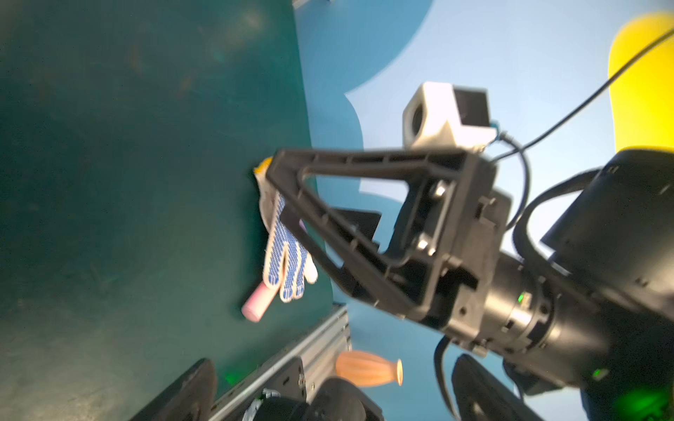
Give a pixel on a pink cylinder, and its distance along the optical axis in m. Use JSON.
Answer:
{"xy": [257, 302], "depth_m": 0.294}

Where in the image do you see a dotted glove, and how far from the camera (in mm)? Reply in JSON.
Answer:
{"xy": [286, 252], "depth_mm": 328}

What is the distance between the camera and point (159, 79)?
0.235 m

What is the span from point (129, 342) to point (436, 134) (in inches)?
10.81

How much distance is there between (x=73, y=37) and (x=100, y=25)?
2.7 centimetres

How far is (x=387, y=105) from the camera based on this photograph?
18.95 inches

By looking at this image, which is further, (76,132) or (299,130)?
(299,130)

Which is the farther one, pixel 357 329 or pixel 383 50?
pixel 357 329

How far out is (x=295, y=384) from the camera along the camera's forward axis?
0.357 meters

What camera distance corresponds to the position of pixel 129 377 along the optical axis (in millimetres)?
189

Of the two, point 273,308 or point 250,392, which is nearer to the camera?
point 250,392

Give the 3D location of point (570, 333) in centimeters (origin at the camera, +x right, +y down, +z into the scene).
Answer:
(12.1, 5.2, 11.9)

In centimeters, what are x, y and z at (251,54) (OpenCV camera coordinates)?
(-12.6, -24.4, 36.3)

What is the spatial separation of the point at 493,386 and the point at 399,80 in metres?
0.514

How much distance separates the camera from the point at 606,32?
0.359 m

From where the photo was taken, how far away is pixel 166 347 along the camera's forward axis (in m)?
0.216

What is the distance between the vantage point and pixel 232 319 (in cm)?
28.2

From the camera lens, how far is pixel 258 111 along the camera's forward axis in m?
0.362

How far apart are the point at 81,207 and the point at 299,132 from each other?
0.351 meters
